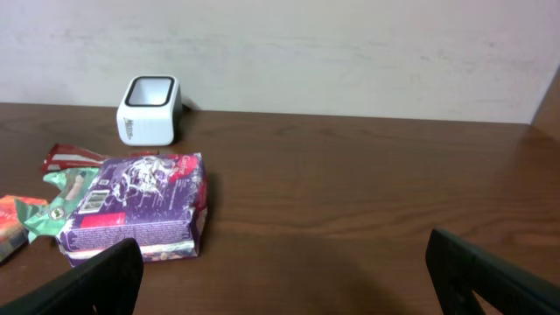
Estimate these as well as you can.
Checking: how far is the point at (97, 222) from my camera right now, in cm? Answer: 25.1
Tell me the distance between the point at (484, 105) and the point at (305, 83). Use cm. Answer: 38.4
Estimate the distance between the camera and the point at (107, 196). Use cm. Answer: 27.7
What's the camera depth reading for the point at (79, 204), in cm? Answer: 26.8
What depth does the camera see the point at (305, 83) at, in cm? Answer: 58.3
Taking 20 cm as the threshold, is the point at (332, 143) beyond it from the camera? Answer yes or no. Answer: Yes.
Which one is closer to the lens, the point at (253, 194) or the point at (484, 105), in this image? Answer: point at (253, 194)
